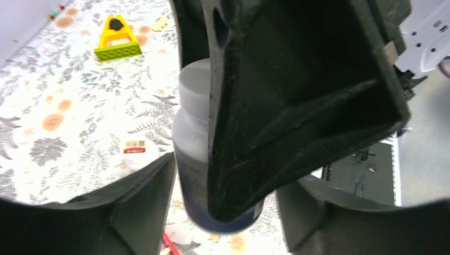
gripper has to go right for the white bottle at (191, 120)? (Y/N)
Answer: N.
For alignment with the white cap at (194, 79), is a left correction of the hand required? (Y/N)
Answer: Y.
